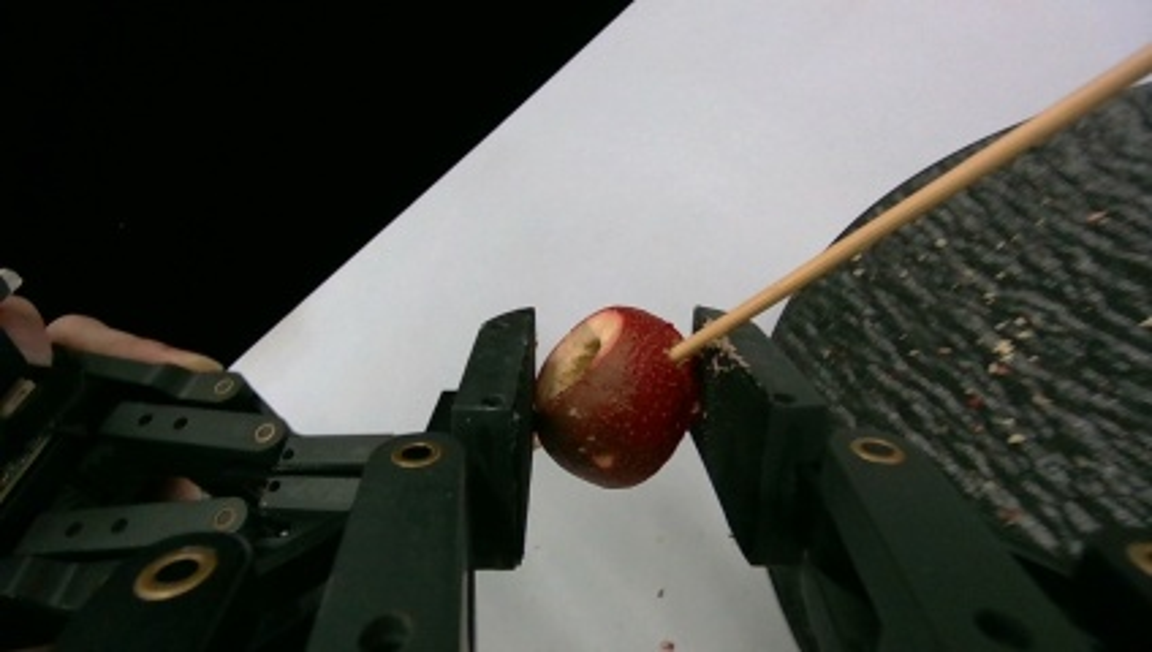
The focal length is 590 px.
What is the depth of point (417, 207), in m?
0.432
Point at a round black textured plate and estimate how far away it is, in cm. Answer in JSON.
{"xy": [971, 340], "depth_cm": 16.0}
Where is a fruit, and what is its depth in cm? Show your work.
Position in the image: (618, 395)
Endpoints: (567, 469), (664, 322)
Apparent span = sqrt((664 - 567)**2 + (469 - 322)**2) = 176 px
Actual span ~ 3.0 cm
Distance = focal length * actual span / apparent span = 590 * 3.0 / 176 = 10.1 cm
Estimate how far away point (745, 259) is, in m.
0.237
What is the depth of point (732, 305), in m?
0.226
